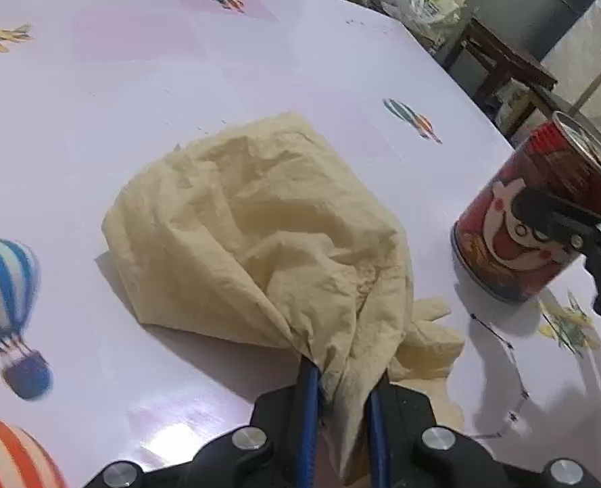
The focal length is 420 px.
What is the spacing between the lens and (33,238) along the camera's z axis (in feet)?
0.43

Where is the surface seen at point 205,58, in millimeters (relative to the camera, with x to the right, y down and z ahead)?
(-66, -126, 257)

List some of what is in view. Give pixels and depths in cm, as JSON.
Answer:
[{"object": "crumpled beige paper napkin", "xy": [261, 238], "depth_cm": 12.4}, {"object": "pink balloon-print table", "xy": [65, 110], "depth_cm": 17.8}, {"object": "opened red drink can", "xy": [504, 238], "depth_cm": 18.9}]

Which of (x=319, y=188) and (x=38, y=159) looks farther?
(x=38, y=159)

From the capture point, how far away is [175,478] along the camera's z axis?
0.07 m

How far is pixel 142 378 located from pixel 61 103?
0.494 feet

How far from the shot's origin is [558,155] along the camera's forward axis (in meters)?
0.16

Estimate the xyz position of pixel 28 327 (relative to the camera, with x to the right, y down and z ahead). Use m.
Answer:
(-0.088, 0.025, 0.111)

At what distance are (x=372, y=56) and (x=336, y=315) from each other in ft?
1.14

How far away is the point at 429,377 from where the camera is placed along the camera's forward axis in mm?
123

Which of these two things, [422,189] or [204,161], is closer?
[204,161]

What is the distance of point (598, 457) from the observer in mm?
156

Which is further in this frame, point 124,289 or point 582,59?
point 582,59

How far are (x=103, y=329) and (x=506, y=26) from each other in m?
2.06

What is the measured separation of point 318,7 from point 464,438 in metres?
0.48

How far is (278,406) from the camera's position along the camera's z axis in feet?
0.29

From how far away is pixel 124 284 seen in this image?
0.413 ft

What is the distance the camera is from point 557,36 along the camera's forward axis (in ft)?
5.06
